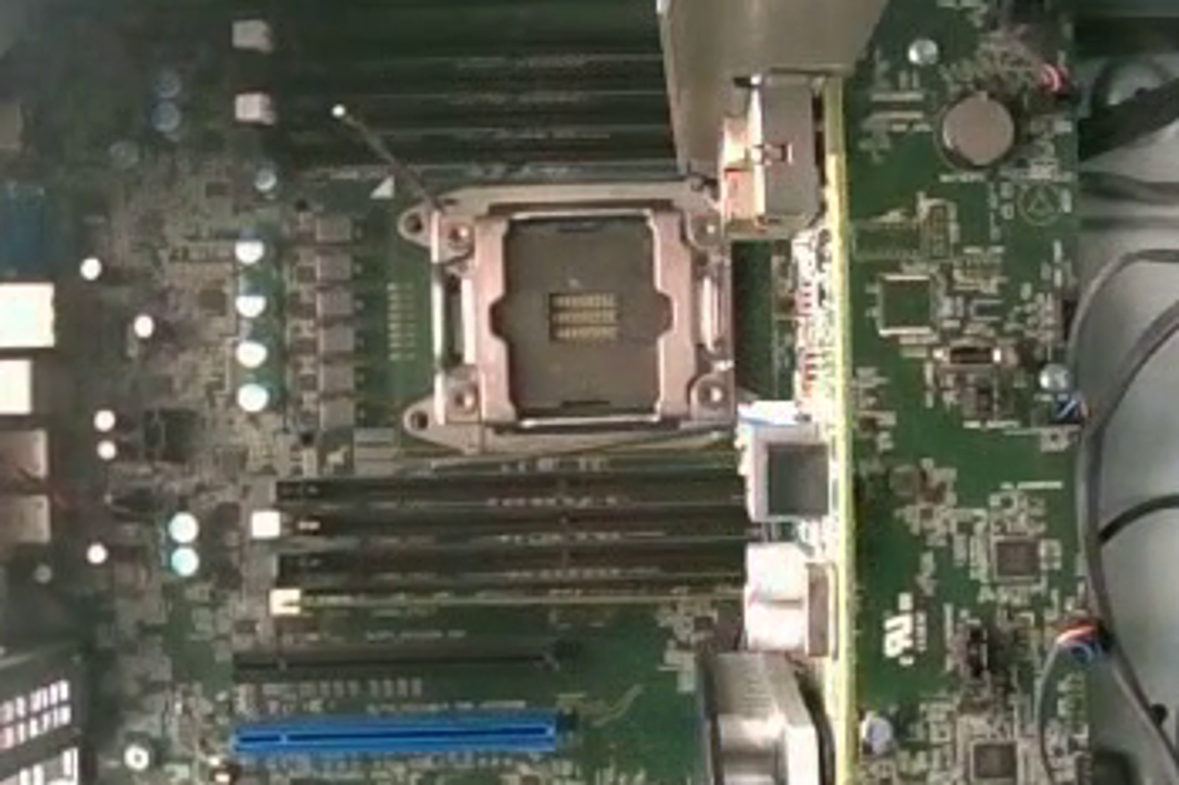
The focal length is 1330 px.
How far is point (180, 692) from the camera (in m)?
0.38
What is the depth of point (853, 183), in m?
0.38
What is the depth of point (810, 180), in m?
0.14
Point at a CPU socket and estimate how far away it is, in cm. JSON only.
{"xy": [577, 294], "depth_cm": 37.5}
